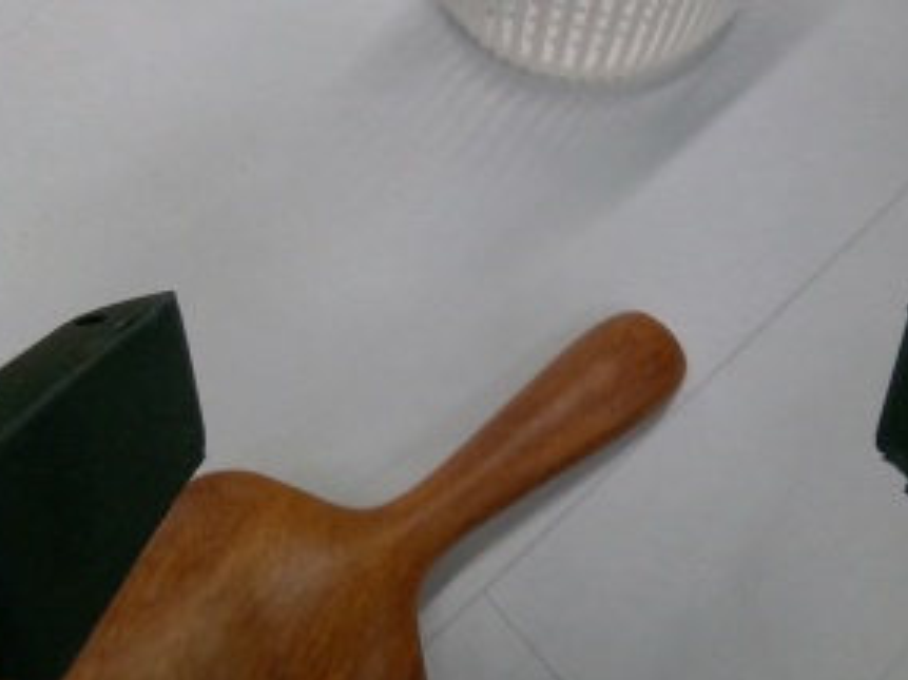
Q: Compared to the rounded handle, which way vertically is the small white slatted basket at pixel (x=567, y=39) in the image, down or up?
[A] down
[B] up
A: B
Q: Is the rounded handle less than 1 cm in width?
[A] No
[B] Yes
A: A
